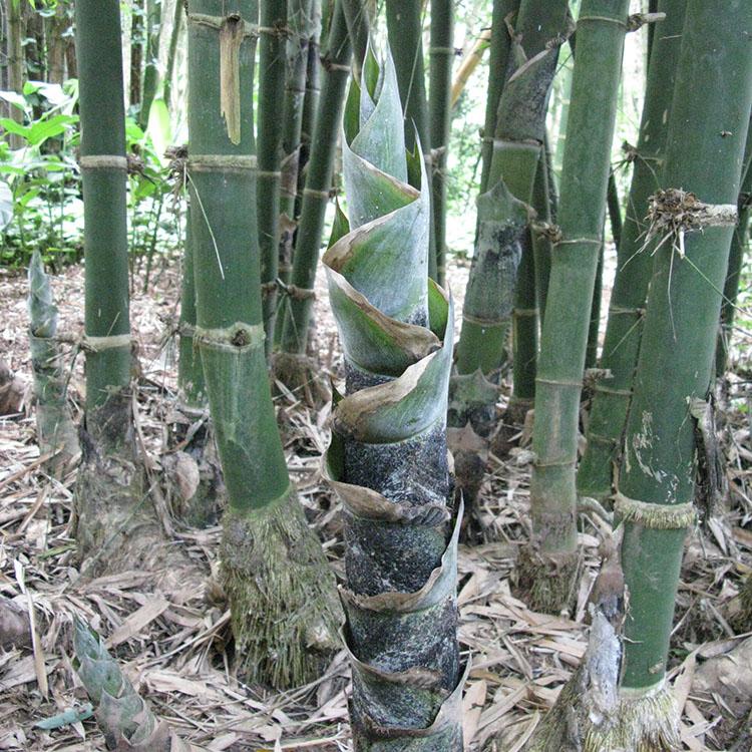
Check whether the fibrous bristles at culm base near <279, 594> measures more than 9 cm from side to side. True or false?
True
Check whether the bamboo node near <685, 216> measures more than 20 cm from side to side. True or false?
False
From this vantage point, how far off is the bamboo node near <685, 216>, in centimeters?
About 142.1 cm from the camera.
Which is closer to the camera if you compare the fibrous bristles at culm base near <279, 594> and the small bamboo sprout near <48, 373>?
The fibrous bristles at culm base, I think.
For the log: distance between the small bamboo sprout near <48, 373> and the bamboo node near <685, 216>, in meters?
Somewhere around 1.360 m.
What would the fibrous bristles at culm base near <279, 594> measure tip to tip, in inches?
About 10.2 in.
